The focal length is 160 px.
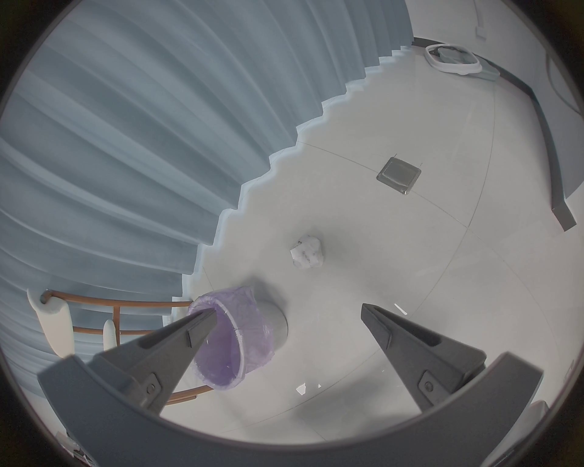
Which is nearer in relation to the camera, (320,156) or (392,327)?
(392,327)

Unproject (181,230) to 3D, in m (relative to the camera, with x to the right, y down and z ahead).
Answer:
(-0.443, -0.013, 0.556)

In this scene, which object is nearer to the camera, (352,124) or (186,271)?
(352,124)

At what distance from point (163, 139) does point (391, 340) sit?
0.655 m

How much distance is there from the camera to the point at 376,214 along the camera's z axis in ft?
1.441

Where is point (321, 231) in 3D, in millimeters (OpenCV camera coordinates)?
(97, -9, 511)

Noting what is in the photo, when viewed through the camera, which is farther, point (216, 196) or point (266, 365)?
point (216, 196)

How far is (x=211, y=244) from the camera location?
689 mm

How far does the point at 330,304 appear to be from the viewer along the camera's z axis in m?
0.425

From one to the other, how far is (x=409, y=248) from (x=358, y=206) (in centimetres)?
20.0

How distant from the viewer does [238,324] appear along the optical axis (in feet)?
0.899

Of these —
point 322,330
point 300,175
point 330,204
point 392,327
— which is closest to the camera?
point 392,327

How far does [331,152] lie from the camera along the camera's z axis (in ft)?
1.926

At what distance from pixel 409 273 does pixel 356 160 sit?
42.5cm

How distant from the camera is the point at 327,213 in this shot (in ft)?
1.702

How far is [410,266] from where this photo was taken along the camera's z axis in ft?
1.158

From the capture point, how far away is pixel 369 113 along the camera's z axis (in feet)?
1.804

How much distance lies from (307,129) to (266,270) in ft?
2.238

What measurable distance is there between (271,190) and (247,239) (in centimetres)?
23.8

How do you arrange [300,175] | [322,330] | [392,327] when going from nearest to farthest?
[392,327] < [322,330] < [300,175]

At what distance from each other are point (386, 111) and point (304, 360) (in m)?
1.003

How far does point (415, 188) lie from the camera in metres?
0.395

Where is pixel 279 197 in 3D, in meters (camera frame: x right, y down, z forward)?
(-0.048, -0.148, 0.634)
